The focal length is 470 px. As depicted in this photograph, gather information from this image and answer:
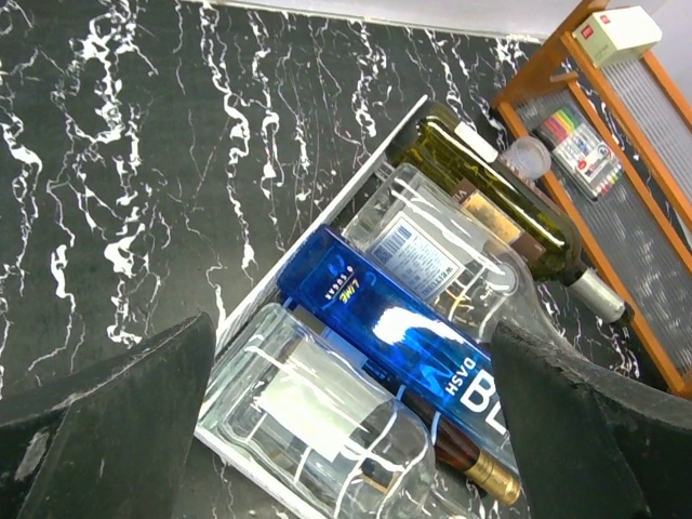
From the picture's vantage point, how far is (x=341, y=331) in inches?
13.47

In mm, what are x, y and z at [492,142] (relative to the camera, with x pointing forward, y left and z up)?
(691, -218, 174)

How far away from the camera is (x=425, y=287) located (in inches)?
14.74

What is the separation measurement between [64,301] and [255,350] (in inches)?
8.94

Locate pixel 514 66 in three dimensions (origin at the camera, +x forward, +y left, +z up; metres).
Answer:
(0.770, -0.280, 0.321)

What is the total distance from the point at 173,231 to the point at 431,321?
0.293m

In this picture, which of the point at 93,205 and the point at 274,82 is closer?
the point at 93,205

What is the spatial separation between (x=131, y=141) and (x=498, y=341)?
0.493 m

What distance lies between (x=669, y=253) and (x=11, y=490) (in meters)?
0.864

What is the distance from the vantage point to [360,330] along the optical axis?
34.2 cm

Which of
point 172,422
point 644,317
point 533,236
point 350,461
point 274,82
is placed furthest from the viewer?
point 644,317

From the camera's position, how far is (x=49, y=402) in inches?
3.00

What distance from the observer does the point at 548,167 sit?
0.635 meters

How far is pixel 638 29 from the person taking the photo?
56.5cm

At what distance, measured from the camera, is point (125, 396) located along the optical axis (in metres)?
0.093

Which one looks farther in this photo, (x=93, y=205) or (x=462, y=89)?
(x=462, y=89)

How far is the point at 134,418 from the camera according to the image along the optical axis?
0.318 feet

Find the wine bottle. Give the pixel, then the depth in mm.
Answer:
(495, 200), 421 mm
